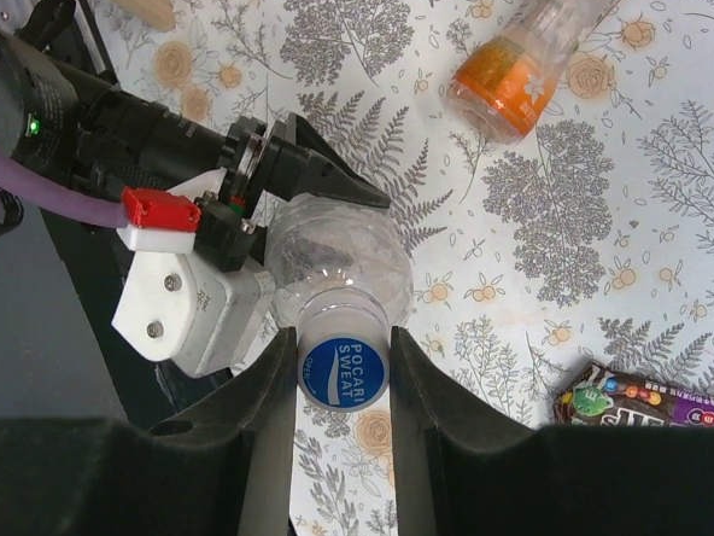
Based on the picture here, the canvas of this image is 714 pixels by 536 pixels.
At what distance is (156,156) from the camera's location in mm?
207

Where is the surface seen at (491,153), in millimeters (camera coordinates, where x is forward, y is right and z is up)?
(351, 99, 84)

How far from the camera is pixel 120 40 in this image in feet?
1.367

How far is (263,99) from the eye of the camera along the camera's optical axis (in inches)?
15.32

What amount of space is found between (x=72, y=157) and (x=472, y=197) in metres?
0.260

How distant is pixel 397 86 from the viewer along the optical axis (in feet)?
1.190

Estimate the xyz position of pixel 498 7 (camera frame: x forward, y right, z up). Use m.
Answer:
(0.341, 0.101, 0.186)

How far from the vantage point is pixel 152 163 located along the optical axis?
0.207 meters

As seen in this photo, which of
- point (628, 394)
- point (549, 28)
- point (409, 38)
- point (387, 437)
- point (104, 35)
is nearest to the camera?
point (549, 28)

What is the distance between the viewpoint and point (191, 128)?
0.717 ft

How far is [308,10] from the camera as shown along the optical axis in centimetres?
37.4

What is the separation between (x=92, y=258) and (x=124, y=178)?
0.282 metres

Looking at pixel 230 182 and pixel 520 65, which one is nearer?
pixel 230 182

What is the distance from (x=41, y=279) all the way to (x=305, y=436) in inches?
12.01

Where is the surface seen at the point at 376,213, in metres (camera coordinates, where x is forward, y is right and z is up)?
(0.258, 0.011, 0.030)

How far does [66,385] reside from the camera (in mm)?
465

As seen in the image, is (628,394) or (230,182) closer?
(230,182)

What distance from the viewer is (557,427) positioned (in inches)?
1.35

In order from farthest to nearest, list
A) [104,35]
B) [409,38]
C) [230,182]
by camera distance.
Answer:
1. [104,35]
2. [409,38]
3. [230,182]

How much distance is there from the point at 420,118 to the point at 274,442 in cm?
32.3

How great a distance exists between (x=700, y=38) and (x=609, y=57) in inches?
2.12

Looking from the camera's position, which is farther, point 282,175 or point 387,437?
point 387,437

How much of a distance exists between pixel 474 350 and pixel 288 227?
210 millimetres
